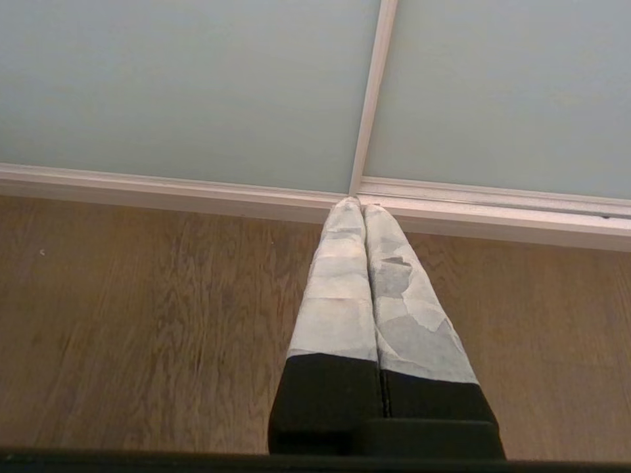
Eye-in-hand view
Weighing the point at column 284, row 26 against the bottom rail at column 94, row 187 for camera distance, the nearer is the point at column 284, row 26.
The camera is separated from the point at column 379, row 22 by forty-seven centimetres.
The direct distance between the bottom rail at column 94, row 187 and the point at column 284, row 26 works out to forty-seven centimetres.
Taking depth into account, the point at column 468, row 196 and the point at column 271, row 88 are thirty-seven centimetres apart.
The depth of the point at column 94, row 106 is fifty-nine centimetres.
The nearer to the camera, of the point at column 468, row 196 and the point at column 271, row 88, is the point at column 271, row 88.
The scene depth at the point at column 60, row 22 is forty-seven centimetres.
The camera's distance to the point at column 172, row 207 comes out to seventy-seven centimetres.
